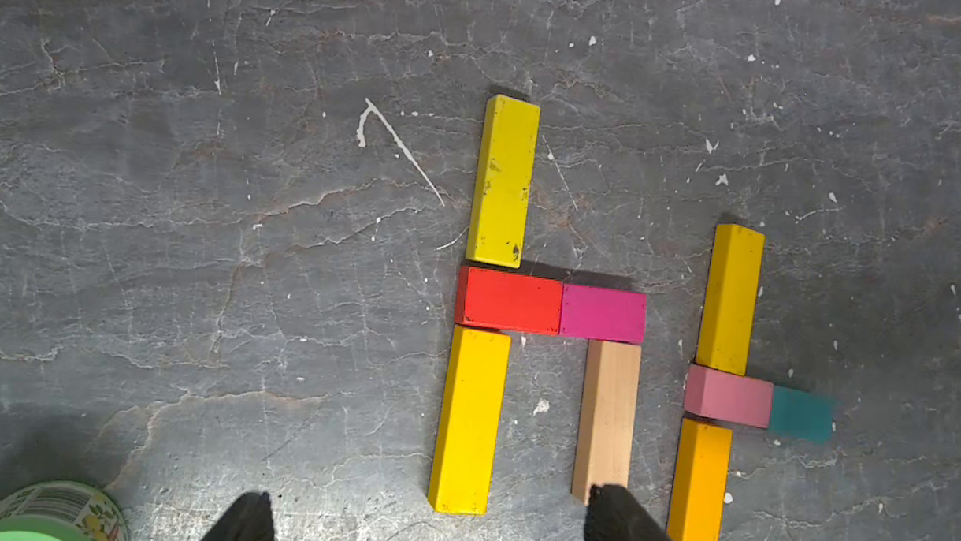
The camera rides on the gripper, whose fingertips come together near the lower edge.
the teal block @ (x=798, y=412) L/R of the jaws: right
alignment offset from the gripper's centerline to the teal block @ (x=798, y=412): 254 mm to the right and 183 mm down
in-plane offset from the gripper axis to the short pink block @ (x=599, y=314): 98 mm to the right and 94 mm down
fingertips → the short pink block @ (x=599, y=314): 237 mm
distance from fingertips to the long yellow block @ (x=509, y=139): 229 mm
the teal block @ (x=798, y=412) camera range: 366 mm
